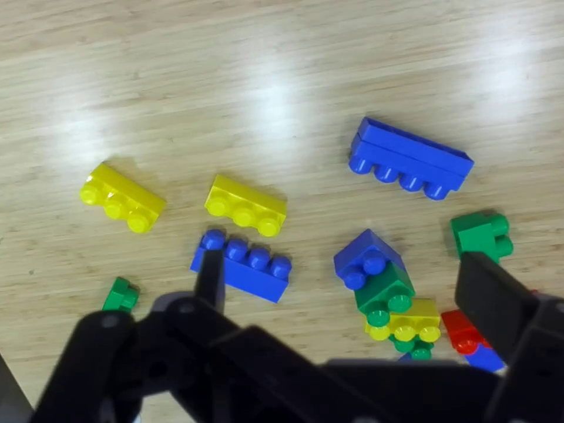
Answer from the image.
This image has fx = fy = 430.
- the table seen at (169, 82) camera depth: 49.0 cm.
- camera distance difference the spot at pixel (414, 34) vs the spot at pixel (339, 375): 36.7 cm.
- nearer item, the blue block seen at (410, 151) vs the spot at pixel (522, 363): The spot at pixel (522, 363).
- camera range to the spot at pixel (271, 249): 58.2 cm.
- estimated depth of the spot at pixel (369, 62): 47.1 cm.
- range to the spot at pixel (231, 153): 52.2 cm.
